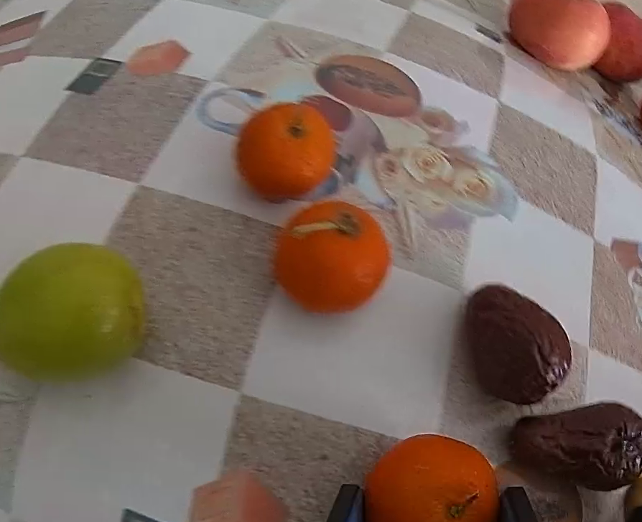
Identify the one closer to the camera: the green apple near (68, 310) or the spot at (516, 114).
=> green apple near (68, 310)
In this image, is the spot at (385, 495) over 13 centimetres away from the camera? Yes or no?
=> no
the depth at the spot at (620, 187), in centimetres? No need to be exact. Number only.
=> 22
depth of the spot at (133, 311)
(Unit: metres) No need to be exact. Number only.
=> 0.11
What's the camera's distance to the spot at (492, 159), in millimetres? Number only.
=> 201
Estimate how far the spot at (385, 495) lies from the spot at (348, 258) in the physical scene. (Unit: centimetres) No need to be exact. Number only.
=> 7
